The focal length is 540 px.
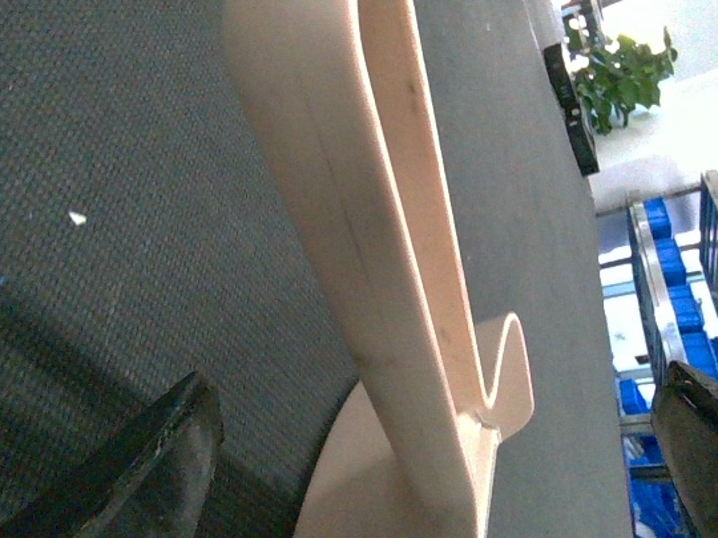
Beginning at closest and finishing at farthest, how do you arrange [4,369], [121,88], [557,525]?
[4,369], [121,88], [557,525]

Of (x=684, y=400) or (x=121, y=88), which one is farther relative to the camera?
(x=121, y=88)

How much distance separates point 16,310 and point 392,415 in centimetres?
8.0

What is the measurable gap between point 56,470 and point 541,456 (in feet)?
1.32

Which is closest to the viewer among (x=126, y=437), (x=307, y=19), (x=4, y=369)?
(x=307, y=19)

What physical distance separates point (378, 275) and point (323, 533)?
4.51 inches

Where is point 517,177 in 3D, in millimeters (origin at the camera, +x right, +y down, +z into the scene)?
(177, -103, 589)

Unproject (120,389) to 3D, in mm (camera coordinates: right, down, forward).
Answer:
(-56, 29, 129)

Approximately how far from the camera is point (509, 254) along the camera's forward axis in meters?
0.48

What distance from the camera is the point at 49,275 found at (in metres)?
0.12

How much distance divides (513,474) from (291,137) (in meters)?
0.35

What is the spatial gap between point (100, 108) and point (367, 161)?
0.334 feet

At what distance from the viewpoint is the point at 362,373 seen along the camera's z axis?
0.312 feet

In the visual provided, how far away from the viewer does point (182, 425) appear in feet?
0.30

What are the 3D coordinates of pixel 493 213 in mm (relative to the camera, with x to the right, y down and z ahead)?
(118, -49, 466)

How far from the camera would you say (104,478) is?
0.08 metres

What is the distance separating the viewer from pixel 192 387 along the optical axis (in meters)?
0.10

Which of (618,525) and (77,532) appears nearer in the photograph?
(77,532)

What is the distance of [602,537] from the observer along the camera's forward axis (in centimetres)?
58.5

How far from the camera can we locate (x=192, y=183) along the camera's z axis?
6.32 inches

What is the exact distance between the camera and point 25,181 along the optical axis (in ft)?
0.40

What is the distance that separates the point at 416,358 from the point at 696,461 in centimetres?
5.3

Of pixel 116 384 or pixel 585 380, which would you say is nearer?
pixel 116 384
